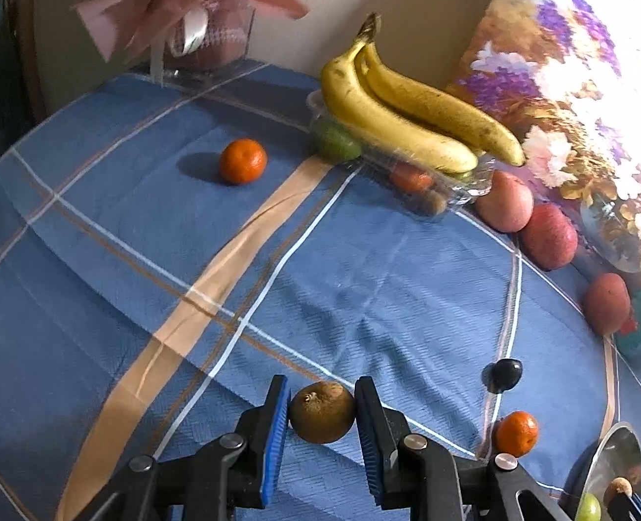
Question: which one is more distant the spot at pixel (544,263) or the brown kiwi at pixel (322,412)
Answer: The spot at pixel (544,263), I'd say.

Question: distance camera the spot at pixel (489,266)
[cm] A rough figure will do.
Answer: It's 27 cm away.

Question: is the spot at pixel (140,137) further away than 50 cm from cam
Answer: No.

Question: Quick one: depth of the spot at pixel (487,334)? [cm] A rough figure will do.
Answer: Approximately 22 cm.

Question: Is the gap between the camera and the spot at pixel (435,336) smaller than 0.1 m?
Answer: No.

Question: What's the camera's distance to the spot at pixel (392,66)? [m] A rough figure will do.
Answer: Its depth is about 0.33 m.

